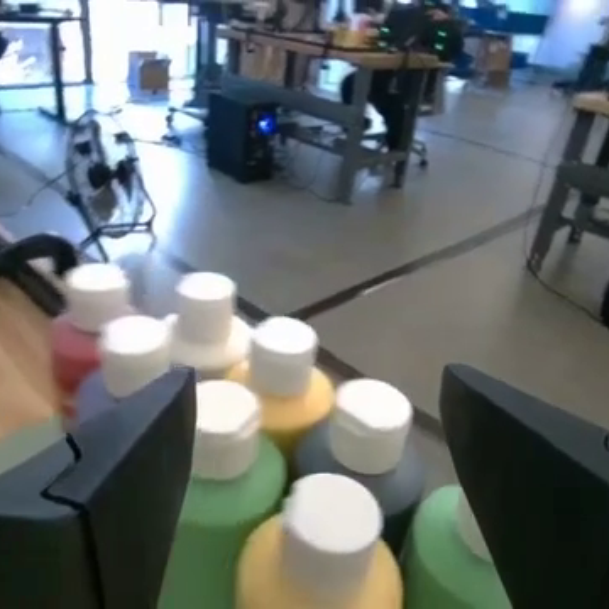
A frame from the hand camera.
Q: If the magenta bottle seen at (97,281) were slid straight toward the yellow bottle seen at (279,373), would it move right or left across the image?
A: right
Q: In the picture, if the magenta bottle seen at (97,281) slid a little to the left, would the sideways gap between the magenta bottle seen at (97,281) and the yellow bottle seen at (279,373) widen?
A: yes
